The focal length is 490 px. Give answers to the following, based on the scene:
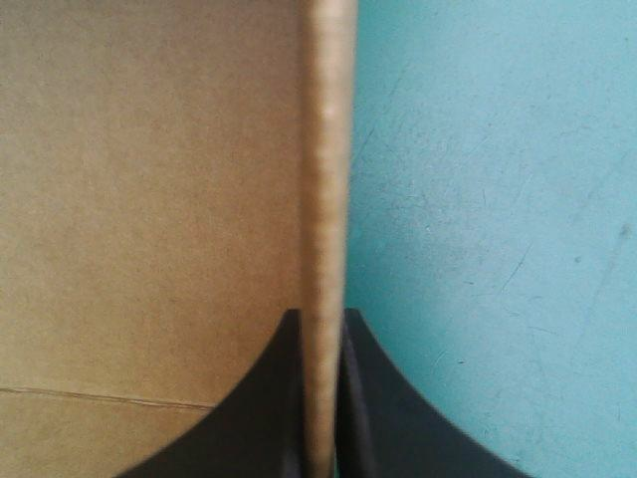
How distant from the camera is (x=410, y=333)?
356 millimetres

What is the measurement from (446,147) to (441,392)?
0.18 meters

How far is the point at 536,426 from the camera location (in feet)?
1.08

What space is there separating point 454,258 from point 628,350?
12.5 cm

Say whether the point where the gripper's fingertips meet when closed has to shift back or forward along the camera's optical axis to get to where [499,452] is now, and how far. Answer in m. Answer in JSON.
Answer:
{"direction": "forward", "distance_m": 0.208}

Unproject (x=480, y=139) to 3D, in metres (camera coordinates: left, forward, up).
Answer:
(-0.123, 0.374, 0.058)

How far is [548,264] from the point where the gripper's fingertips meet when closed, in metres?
0.28

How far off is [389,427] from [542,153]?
1.112 ft

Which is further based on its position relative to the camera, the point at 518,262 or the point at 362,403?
the point at 518,262

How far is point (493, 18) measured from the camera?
39.1 cm

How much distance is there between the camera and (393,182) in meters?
0.38

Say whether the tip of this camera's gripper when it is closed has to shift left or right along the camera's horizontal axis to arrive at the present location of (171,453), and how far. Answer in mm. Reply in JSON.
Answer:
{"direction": "left", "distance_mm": 20}

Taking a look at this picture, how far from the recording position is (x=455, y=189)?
37.0cm

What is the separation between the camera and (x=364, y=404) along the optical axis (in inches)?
3.13

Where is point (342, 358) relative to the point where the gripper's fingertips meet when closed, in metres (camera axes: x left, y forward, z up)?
(-0.004, -0.028, 0.005)

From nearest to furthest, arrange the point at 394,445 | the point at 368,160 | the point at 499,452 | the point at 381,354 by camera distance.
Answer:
the point at 394,445 → the point at 381,354 → the point at 499,452 → the point at 368,160

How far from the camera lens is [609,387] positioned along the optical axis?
12.83 inches

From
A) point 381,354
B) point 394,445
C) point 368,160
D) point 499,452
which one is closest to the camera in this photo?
point 394,445

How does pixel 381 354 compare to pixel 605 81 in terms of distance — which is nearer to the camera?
pixel 381 354

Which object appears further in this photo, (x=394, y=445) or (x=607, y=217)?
(x=607, y=217)

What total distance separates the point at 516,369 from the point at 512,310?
0.131ft

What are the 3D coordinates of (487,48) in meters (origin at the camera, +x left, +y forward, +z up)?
(-0.133, 0.387, 0.131)

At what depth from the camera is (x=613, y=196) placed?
34.8 centimetres

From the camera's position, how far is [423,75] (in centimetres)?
39.3

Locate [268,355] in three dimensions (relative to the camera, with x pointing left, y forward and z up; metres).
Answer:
(0.009, 0.095, -0.027)

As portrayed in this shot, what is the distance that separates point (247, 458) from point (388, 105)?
1.173ft

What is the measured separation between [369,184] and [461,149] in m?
0.07
